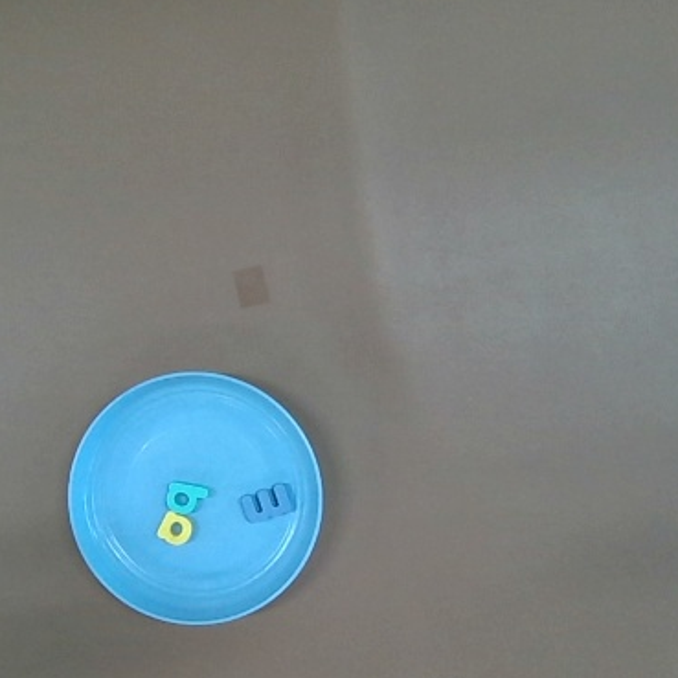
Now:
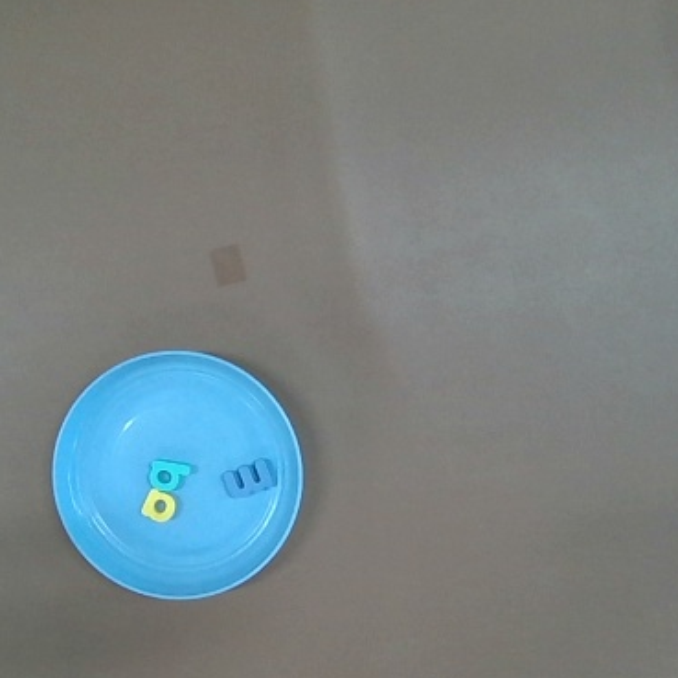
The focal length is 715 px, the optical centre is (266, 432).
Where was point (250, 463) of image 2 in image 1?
[269, 488]
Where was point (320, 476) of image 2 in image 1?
[340, 502]
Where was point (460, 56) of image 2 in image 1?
[490, 83]
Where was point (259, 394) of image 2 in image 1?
[281, 417]
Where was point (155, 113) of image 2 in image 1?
[182, 133]
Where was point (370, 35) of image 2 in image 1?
[400, 61]
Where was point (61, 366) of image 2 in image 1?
[80, 385]
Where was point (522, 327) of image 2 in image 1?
[548, 357]
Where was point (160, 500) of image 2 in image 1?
[177, 523]
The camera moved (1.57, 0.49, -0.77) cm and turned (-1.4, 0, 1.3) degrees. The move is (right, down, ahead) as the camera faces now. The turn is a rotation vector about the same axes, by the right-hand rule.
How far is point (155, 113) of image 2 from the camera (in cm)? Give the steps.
Match in image 1: (182, 133)
Lens distortion: small
With the camera's turn undone = (182, 133) rotated by (1.4, 0, -1.3) degrees = (174, 114)
Shift in x = 174 - 155 = 19 px
Pixels from centre = 174 - 266 = -92 px
Depth = (focal length · move right - pixels from centre · move ahead) / shift = (715 · 1.57 - (-92) · (-0.77)) / 19 = (1122.55 - 70.84) / 19 = 1051.71 / 19 = 55.4 cm
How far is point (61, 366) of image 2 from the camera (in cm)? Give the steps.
Match in image 1: (80, 385)
Lens distortion: small
With the camera's turn undone = (80, 385) rotated by (1.4, 0, -1.3) degrees = (78, 372)
Shift in x = 78 - 61 = 17 px
Pixels from centre = 78 - 266 = -188 px
Depth = (focal length · move right - pixels from centre · move ahead) / shift = (715 · 1.57 - (-188) · (-0.77)) / 17 = (1122.55 - 144.76) / 17 = 977.79 / 17 = 57.5 cm
